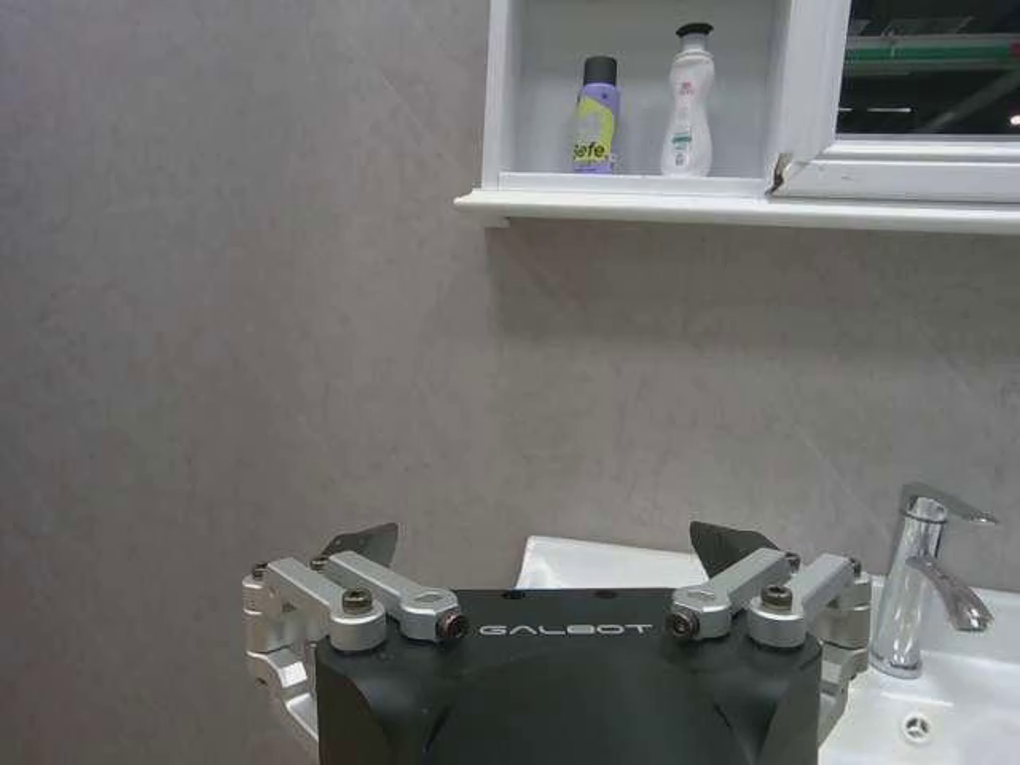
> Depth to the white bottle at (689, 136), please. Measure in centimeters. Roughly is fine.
The depth is 58 cm.
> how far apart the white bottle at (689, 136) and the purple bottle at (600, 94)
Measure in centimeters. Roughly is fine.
About 9 cm apart.
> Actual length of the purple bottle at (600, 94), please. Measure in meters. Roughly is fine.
Around 0.11 m, longest side.
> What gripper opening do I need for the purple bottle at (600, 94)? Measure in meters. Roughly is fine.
Probably around 0.04 m.
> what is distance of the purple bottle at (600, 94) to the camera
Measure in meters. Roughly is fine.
0.59 m or so.
